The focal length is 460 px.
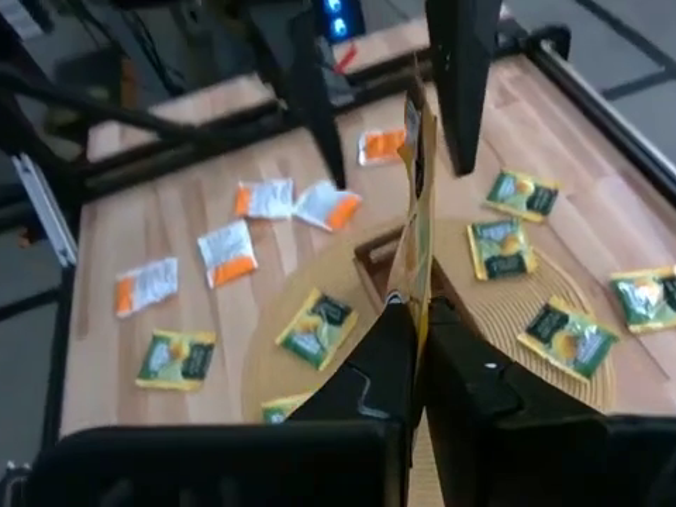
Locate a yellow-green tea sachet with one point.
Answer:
[416,197]

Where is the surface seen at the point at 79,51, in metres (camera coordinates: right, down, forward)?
(-1.404, -1.104, 2.608)

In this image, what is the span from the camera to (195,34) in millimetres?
2460

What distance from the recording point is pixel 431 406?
3.49 inches

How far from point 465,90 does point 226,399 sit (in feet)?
1.434

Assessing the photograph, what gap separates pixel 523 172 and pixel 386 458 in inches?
23.24

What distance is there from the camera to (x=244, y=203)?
2.095ft

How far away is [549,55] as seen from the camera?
0.661 metres

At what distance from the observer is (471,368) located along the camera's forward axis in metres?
0.071

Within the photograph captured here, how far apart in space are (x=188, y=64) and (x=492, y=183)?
84.04 inches

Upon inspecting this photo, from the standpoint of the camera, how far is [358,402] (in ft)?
0.205

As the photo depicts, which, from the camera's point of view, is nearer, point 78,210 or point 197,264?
point 197,264

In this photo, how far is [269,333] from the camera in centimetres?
52.1

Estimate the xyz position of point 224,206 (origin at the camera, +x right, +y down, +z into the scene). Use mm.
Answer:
(-156, -66, 653)

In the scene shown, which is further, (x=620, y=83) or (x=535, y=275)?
(x=620, y=83)

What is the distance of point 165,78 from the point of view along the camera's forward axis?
68.27 inches

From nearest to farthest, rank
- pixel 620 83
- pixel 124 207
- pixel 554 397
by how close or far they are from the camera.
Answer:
pixel 554 397
pixel 124 207
pixel 620 83

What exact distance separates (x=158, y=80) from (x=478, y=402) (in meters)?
1.907
